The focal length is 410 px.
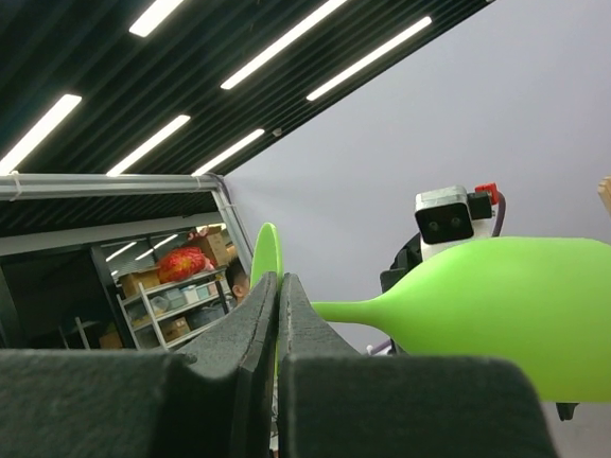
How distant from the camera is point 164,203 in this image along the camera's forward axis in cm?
433.6

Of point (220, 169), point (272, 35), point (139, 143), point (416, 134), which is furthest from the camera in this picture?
point (220, 169)

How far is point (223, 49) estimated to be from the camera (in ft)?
7.946

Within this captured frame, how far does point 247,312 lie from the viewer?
10.4 cm

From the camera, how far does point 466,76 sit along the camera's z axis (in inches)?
29.83

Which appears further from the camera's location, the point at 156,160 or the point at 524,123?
the point at 156,160

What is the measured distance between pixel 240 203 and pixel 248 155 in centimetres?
330.0

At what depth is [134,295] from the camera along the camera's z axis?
4092 millimetres

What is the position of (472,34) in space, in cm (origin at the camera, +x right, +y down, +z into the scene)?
(30.1, -35.2, 74.4)

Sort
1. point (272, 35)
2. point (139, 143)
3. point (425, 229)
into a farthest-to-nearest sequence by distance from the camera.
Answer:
point (139, 143) → point (272, 35) → point (425, 229)

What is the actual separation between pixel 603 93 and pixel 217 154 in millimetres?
3522

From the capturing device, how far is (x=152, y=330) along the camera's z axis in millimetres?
4066

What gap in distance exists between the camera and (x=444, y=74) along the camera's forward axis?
0.773 m

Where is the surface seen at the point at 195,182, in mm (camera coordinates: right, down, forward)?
(-251, -105, 936)

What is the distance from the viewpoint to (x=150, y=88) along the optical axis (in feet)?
8.041

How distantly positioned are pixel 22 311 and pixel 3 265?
1.523ft

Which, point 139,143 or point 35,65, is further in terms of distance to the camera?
point 139,143

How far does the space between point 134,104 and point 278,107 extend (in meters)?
1.303

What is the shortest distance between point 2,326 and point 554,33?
423.8 centimetres

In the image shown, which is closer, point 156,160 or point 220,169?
point 156,160

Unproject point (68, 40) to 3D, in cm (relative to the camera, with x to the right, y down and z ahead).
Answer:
(-107.0, -85.0, 182.3)

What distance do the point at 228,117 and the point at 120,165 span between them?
936 mm

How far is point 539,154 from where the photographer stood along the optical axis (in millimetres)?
720
